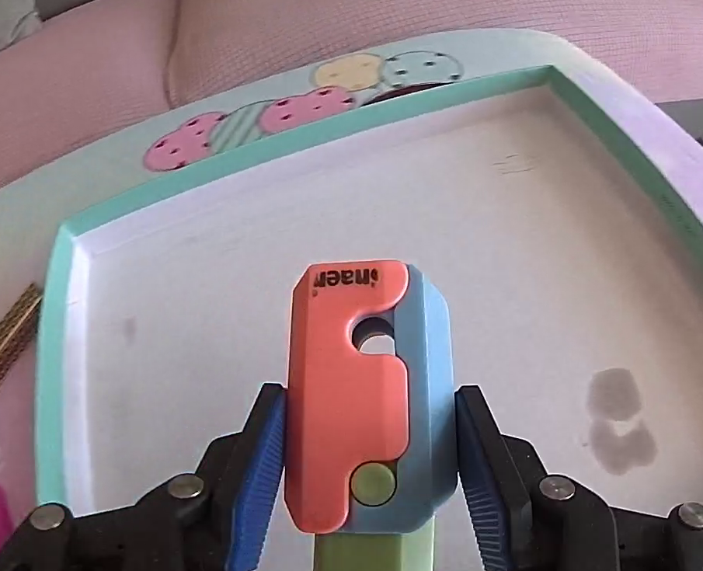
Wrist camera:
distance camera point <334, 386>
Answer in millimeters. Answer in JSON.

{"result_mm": 112}

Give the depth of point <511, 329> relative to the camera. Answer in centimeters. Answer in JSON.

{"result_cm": 18.7}

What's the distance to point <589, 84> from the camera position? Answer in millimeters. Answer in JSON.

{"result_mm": 283}

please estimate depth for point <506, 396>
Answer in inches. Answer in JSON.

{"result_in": 6.8}

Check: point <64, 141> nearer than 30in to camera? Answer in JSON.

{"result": true}

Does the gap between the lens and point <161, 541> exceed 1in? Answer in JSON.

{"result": true}

